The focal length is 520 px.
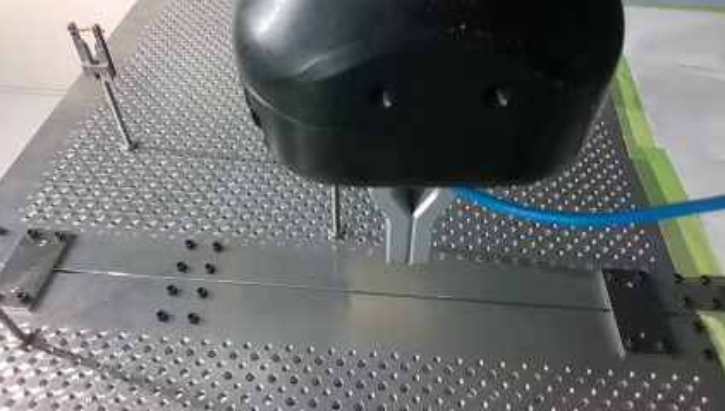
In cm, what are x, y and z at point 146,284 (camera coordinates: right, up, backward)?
(-22.2, -8.1, -53.9)

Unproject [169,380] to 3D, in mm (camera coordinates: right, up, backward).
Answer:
(-174, -158, -470)

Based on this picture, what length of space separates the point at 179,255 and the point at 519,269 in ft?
1.208

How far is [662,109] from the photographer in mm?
781

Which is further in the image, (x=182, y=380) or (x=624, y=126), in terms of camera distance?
(x=624, y=126)

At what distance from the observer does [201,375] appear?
472mm

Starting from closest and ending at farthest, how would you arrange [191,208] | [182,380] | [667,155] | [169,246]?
[182,380]
[169,246]
[191,208]
[667,155]

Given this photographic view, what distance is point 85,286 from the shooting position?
53.5 centimetres

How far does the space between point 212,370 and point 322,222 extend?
8.03 inches

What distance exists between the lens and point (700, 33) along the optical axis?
37.35 inches

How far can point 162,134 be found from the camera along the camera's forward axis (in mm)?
703

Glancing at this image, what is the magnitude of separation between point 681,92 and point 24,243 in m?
0.920

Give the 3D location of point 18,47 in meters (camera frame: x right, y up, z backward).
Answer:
(-1.156, 0.531, -1.774)

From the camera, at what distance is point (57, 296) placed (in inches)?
20.74

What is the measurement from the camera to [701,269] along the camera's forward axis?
0.568 meters

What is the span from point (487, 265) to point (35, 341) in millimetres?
453

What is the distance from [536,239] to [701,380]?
0.672ft

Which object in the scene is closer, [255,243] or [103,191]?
[255,243]

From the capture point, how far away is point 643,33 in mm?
936

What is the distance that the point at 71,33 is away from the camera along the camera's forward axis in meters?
0.569

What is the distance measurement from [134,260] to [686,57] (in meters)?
0.910

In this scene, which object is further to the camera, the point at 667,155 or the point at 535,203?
the point at 667,155

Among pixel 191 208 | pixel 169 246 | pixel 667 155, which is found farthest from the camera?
pixel 667 155
